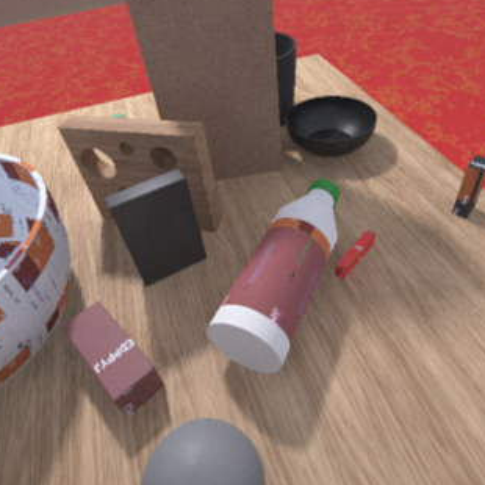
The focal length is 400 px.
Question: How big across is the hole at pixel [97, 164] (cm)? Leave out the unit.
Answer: 3.5

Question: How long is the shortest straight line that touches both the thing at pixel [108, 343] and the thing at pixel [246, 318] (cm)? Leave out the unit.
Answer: 4.2

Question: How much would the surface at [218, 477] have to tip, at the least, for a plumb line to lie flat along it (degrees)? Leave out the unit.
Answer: 67

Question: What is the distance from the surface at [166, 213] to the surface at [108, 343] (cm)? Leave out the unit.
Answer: 10.6

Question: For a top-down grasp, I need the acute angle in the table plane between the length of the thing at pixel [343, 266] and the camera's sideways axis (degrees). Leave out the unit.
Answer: 48

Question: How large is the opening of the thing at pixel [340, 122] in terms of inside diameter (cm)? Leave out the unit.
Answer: 10.2

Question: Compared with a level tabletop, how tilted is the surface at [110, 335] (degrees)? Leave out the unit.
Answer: 0

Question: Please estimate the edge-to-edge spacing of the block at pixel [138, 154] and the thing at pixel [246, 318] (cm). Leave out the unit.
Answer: 6.4

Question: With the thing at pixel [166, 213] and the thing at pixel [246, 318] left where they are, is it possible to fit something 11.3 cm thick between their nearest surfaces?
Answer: Nope.

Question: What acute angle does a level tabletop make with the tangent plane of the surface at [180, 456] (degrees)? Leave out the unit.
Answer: 16

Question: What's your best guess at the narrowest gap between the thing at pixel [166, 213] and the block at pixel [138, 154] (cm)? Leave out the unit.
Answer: 2.3

